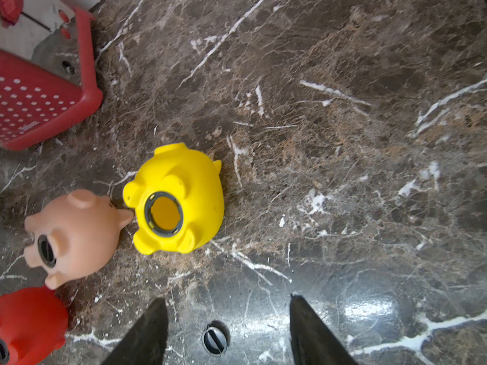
the loose plug at (215, 338) real width	39 millimeters
